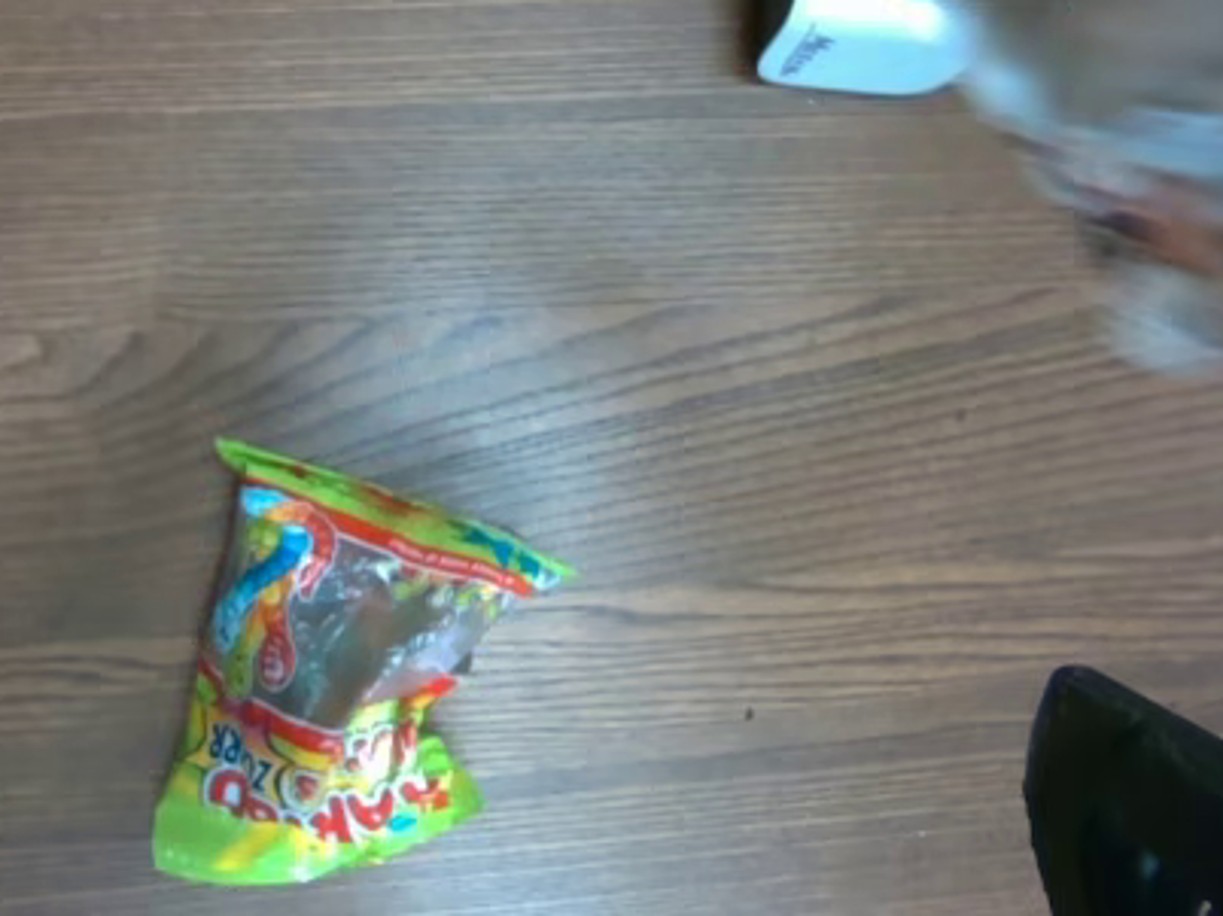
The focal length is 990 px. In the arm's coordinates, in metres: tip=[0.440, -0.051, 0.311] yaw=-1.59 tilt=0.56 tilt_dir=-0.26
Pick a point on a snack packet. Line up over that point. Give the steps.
Snack packet: at (372, 582)
Going straight down, the gripper lands at: (381, 519)
Error right in the image ≈ -0.003 m
Error up in the image ≈ -0.022 m
Image right, in the arm's axes = (cos(yaw), sin(yaw)) = (cos(-1.59), sin(-1.59)) = (-0.019, -1.000)
Image up, in the arm's axes = (-sin(yaw), cos(yaw)) = (1.000, -0.019)
Move = error right · image right + error up · image up = -0.003 · (-0.019, -1.000) + (-0.022) · (1.000, -0.019) = (-0.022, 0.003) m
Target = tip + move = (0.440, -0.051) + (-0.022, 0.003) = (0.418, -0.048) m
Length of the move = √((-0.022)² + 0.003²) = 0.022 m
Lined up before moving (within 0.02 m)? 0.022 ≥ 0.02, so no
